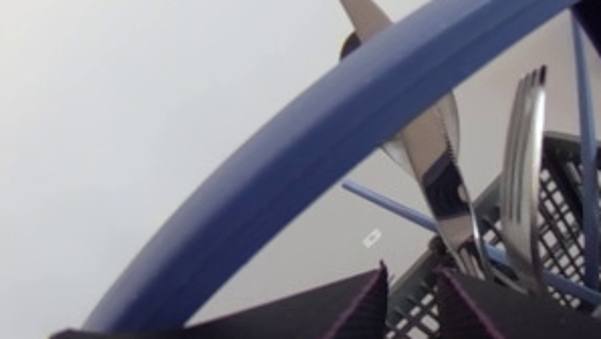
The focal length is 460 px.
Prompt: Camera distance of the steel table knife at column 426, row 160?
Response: 15.5 cm

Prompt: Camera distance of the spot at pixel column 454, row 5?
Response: 6.5 cm

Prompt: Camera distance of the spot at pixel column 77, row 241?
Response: 64.5 cm

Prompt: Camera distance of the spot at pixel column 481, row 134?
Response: 39.5 cm

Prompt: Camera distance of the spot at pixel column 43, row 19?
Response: 53.7 cm

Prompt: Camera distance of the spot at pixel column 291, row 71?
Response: 63.2 cm

